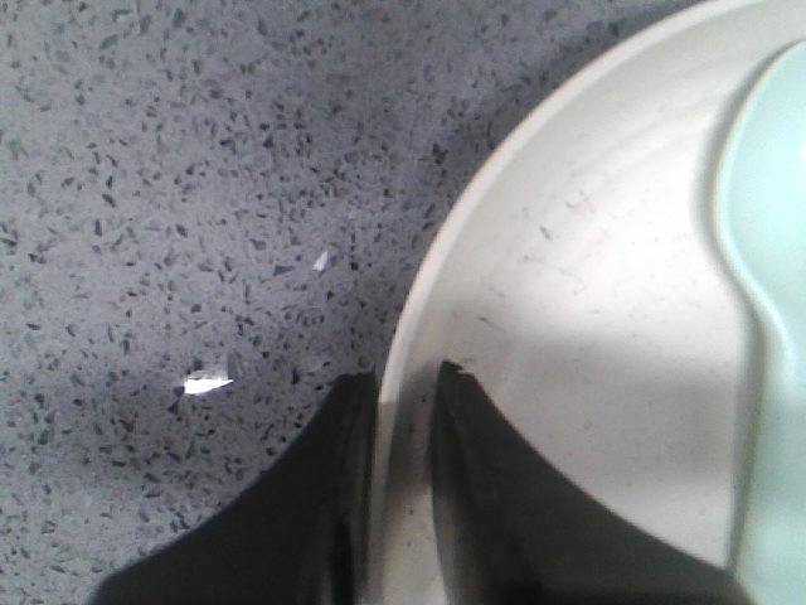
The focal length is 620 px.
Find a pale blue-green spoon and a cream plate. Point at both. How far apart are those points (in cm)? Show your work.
Pale blue-green spoon: at (760, 213), depth ~ 12.9 cm
Cream plate: at (572, 282), depth ~ 13.1 cm
Gap across the image ~ 4.1 cm
Depth gap = 13.1 - 12.9 = 0.2 cm
Distance = sqrt(gap across the image**2 + depth gap**2) = sqrt(4.1**2 + 0.2**2) = 4.1 cm
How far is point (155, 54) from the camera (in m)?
0.13
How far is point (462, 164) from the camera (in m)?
0.13
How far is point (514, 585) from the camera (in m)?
0.07
